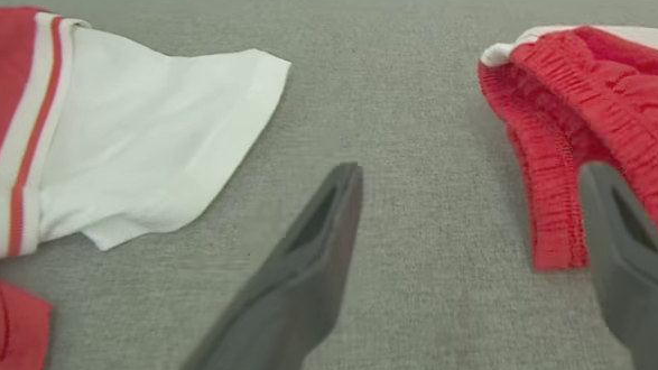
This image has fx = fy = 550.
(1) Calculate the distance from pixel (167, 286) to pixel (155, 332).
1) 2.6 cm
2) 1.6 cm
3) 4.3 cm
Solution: 2
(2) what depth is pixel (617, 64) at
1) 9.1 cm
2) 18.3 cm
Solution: 2
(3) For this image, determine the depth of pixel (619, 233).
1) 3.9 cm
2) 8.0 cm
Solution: 2
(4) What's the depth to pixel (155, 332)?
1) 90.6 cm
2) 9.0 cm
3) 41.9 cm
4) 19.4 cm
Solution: 4
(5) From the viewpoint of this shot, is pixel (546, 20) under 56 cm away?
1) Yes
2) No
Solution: 1
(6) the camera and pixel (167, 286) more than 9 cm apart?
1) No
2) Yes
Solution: 2
